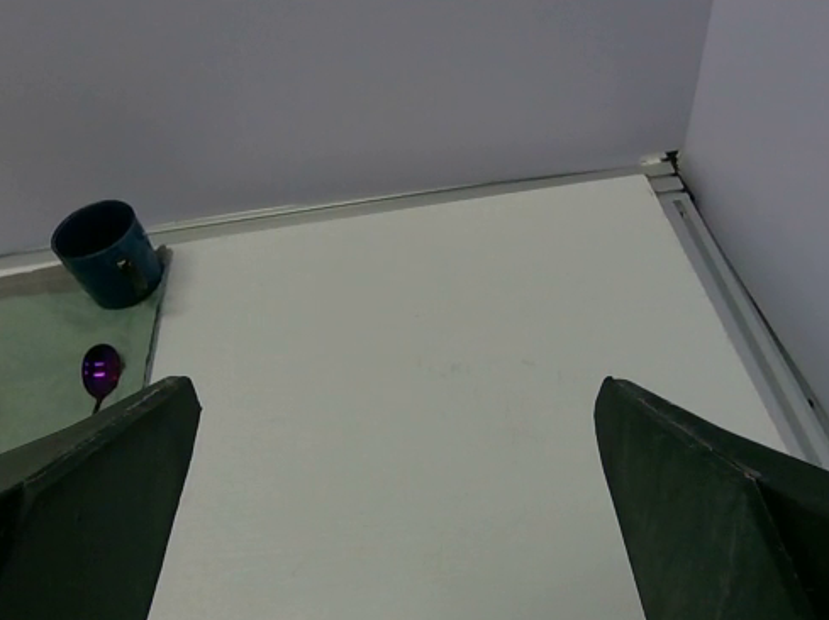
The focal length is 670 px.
The distance separating the purple spoon located at [100, 368] and the dark blue mug located at [100, 241] is roughly 0.156 m.
To fit around the dark blue mug located at [100, 241], the fingers should spread 0.080 m.
The maximum extent of the dark blue mug located at [100, 241] is roughly 0.114 m.
